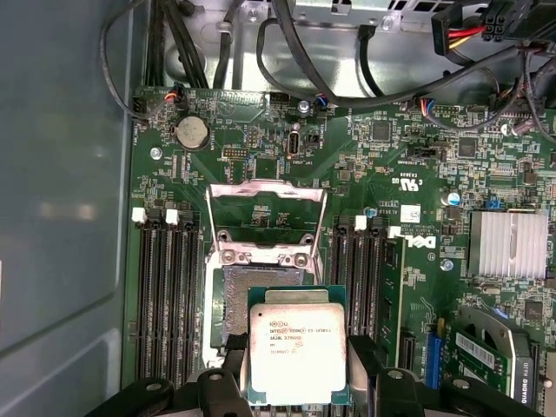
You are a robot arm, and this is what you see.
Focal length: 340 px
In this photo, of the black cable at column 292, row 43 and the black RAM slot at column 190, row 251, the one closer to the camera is the black cable.
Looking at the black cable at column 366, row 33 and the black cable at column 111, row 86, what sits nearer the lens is the black cable at column 111, row 86.
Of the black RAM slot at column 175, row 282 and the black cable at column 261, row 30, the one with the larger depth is the black RAM slot.
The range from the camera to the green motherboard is 22.7 cm.
